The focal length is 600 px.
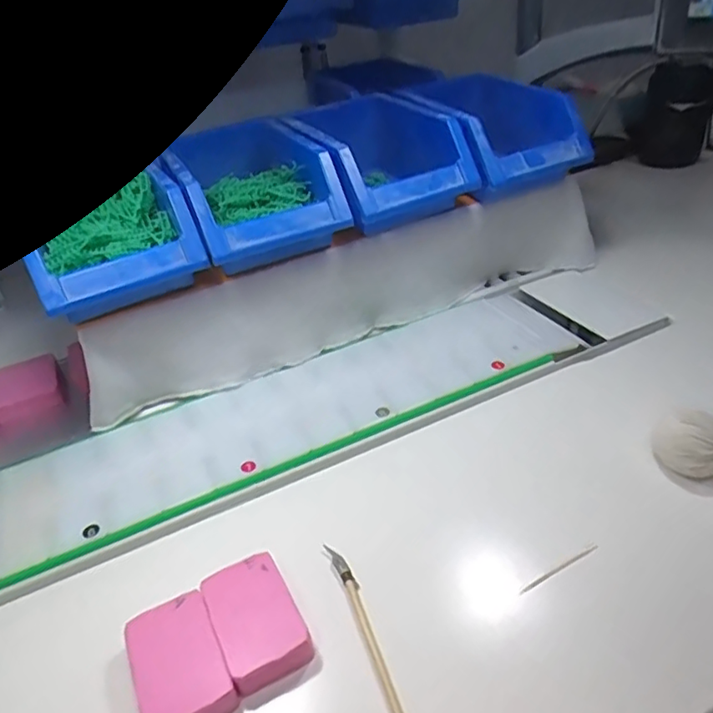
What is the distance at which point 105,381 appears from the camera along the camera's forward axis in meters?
0.495

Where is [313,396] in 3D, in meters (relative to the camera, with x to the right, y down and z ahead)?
(-0.036, 0.034, 0.509)

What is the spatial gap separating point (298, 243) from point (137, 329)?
151mm

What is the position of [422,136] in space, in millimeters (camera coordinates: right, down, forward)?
(66, -218, 596)

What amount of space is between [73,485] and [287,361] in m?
0.206

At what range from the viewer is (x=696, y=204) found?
823mm

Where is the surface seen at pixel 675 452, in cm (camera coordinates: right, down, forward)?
(21.7, 6.5, 40.9)

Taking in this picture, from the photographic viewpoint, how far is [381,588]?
0.739m

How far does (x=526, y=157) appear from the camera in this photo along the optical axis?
574 millimetres

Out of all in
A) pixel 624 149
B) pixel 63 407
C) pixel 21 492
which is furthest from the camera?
pixel 624 149

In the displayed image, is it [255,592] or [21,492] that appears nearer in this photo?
[255,592]

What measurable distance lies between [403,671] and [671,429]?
0.485 m

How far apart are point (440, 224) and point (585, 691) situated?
1.841ft

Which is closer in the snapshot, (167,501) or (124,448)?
(167,501)

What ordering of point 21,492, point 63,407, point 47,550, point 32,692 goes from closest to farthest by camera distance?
1. point 32,692
2. point 47,550
3. point 21,492
4. point 63,407

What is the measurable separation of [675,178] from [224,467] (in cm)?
78.7

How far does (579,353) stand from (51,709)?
46.7 cm

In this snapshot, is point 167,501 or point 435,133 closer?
point 167,501

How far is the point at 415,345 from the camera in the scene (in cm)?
57.3

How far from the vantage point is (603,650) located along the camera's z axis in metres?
0.698

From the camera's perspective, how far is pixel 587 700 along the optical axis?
0.697 m

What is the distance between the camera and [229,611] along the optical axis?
34.5 centimetres

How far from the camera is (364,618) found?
348mm
